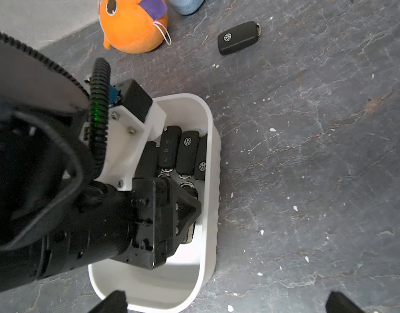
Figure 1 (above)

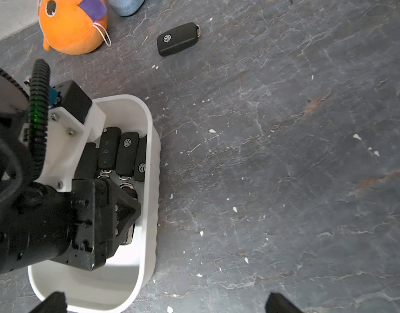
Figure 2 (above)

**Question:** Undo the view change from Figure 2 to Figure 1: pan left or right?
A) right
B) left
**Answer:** A)

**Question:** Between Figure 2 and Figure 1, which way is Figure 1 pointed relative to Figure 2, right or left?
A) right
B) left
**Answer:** B)

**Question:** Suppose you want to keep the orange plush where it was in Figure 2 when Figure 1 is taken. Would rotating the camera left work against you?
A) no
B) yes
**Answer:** B)

